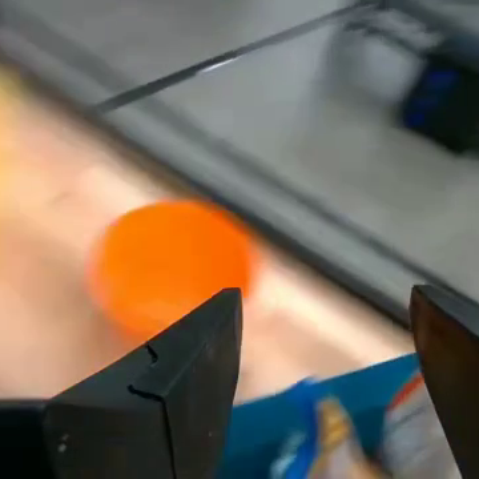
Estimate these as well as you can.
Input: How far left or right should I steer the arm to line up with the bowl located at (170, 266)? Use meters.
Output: left by 0.117 m
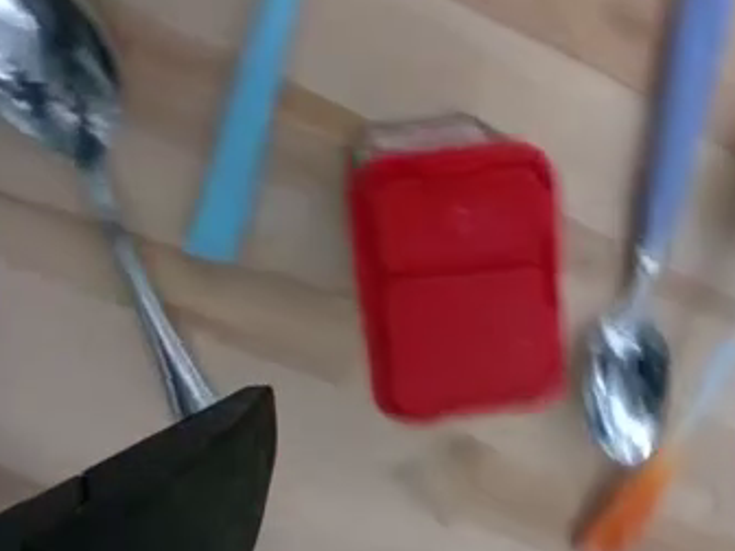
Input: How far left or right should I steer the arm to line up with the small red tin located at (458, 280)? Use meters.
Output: left by 0.008 m
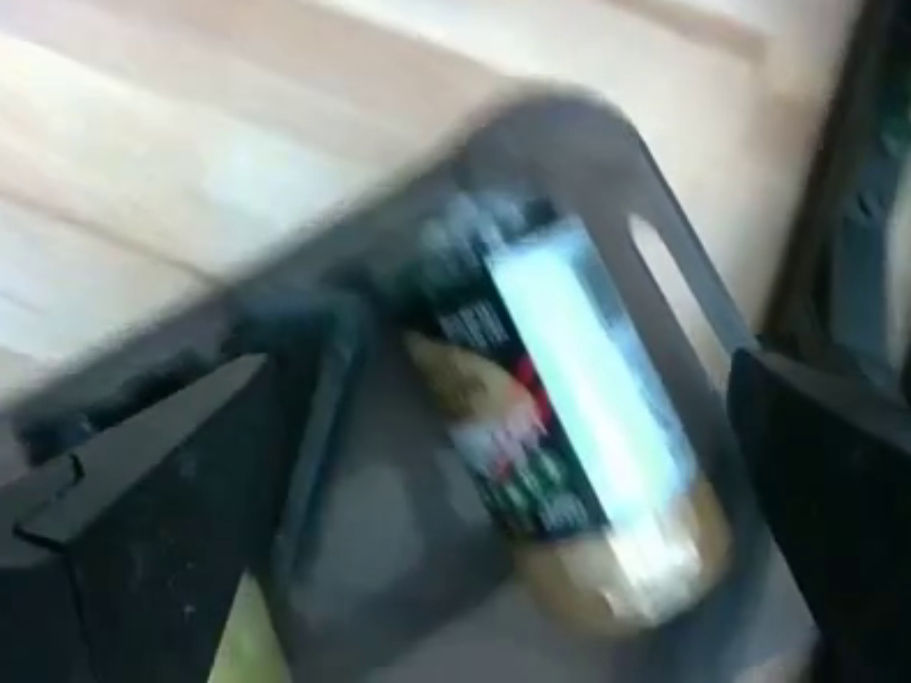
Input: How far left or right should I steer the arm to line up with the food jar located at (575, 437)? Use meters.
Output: right by 0.019 m
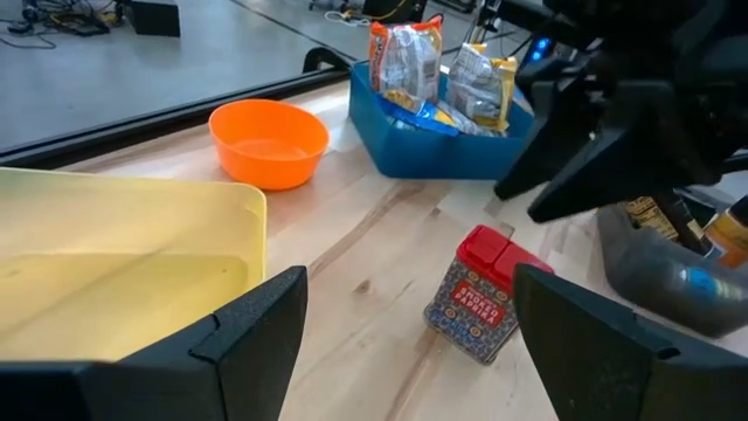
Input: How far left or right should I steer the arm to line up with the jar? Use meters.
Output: right by 0.060 m
